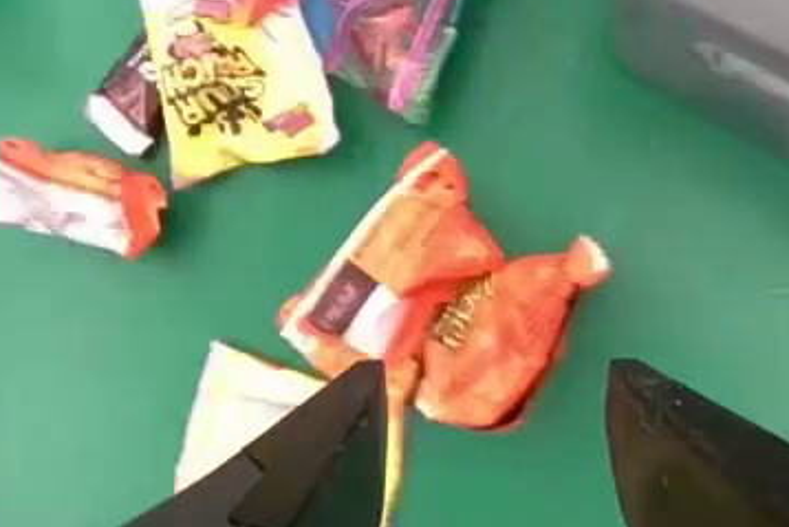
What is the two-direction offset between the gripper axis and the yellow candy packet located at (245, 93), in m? Left by 0.073 m, up by 0.028 m
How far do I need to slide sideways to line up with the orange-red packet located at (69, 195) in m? Left by 0.137 m
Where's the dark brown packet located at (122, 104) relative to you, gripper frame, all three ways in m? Left by 0.126 m, up by 0.021 m, forward by 0.170 m
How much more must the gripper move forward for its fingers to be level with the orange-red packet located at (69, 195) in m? Approx. 0.143 m
